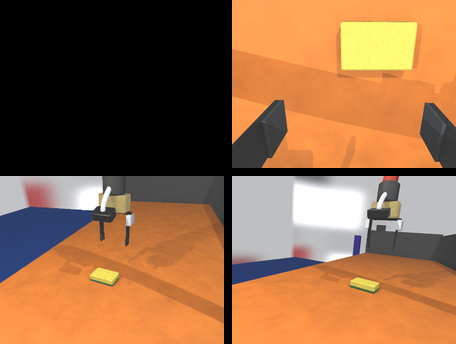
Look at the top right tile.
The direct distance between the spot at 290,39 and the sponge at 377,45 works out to one hundred fourteen millimetres.
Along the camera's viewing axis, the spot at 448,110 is two hundred sixty-six millimetres out.
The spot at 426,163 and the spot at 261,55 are three hundred sixteen millimetres apart.
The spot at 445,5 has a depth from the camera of two hundred eleven millimetres.
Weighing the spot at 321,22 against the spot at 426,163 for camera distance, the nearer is the spot at 321,22.
